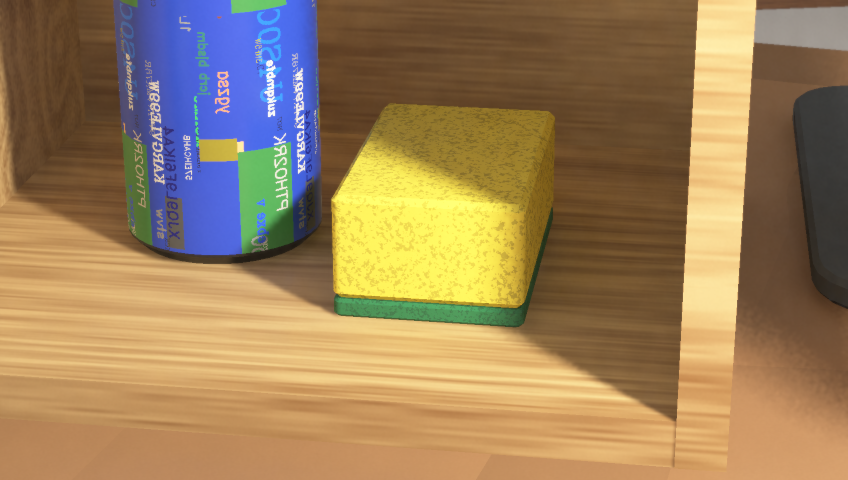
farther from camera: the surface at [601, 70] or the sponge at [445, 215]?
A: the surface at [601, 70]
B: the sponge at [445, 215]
A

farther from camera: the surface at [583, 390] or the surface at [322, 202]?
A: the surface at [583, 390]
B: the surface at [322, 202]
B

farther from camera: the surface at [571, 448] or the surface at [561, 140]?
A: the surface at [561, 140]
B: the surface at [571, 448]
A

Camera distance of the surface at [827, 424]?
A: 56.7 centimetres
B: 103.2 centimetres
A

